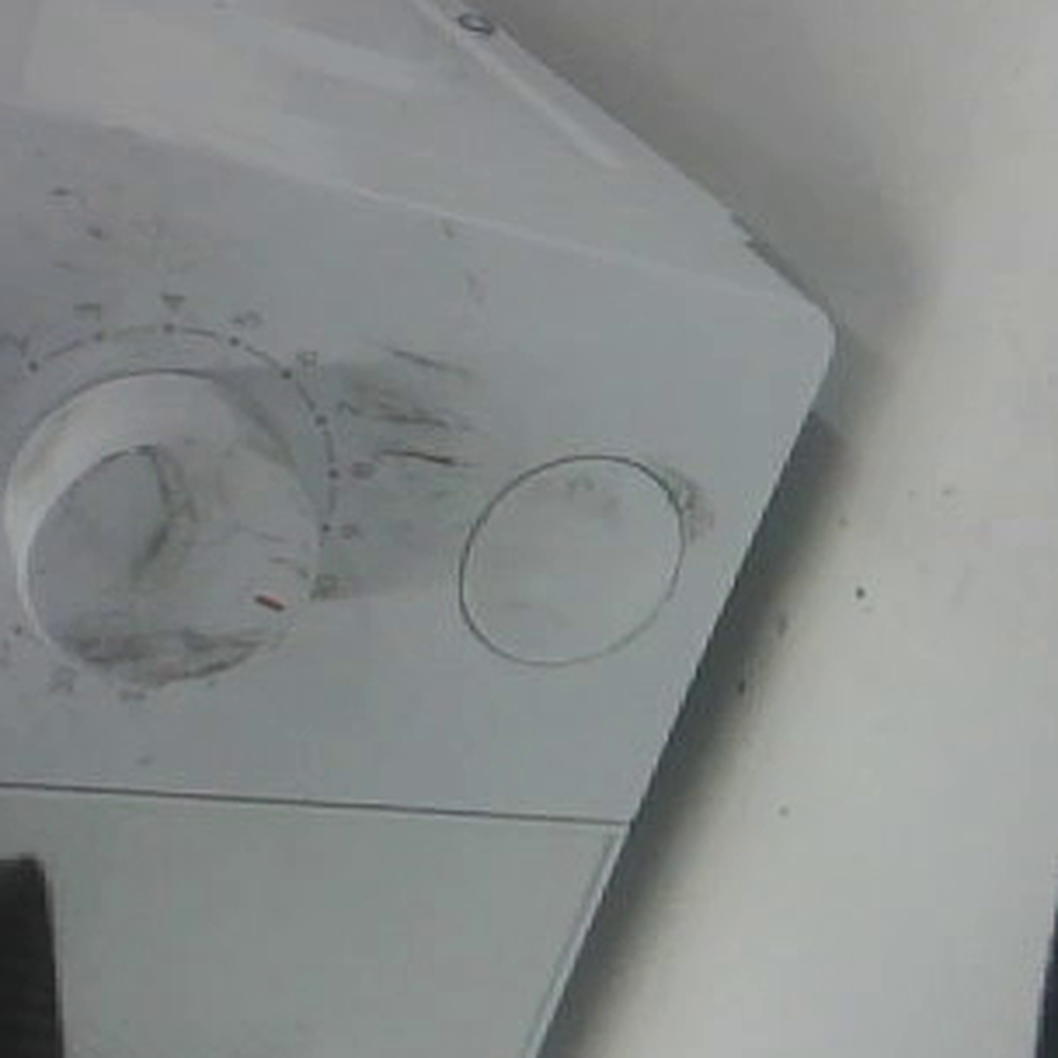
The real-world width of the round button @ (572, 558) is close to 35 mm.
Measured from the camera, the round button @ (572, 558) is 256 mm away.
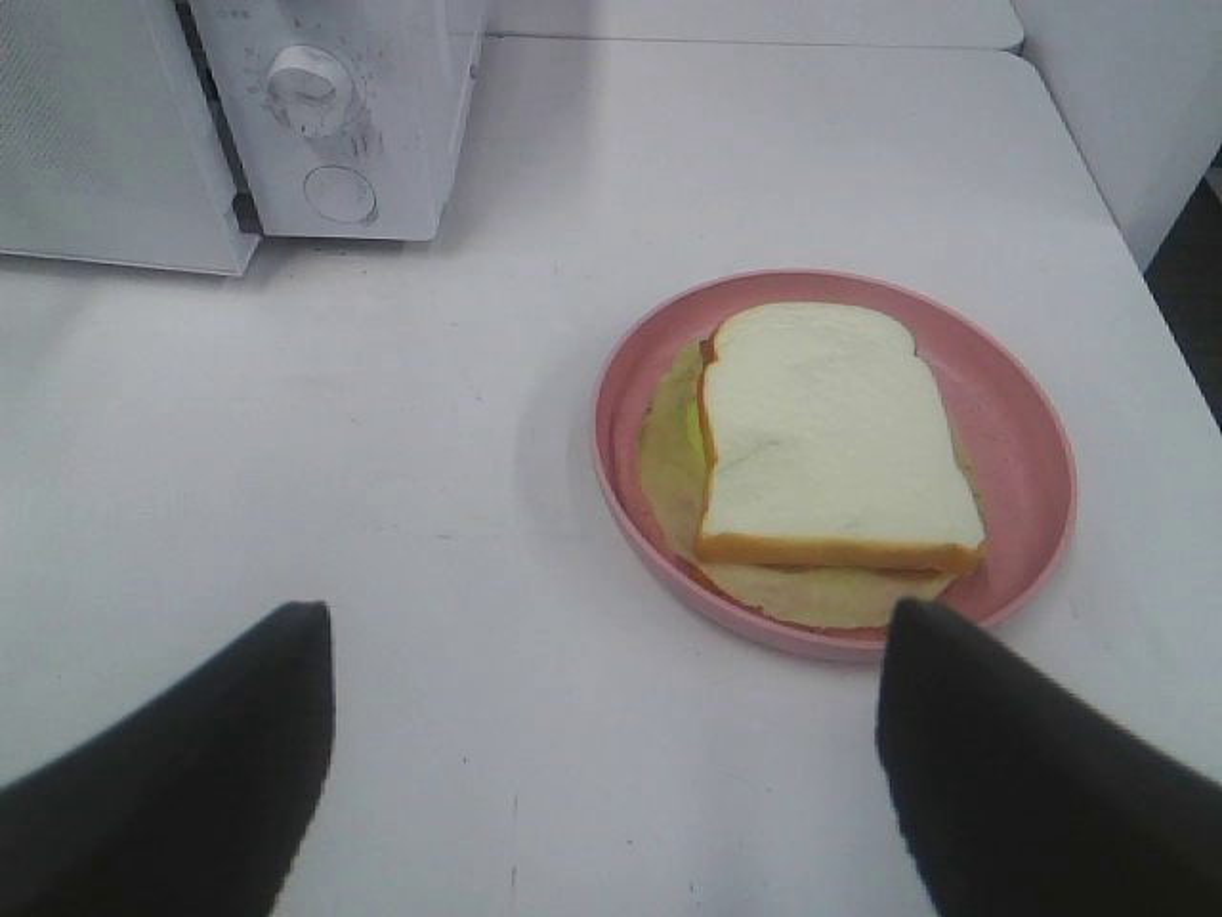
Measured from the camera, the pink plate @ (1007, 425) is 452 mm away.
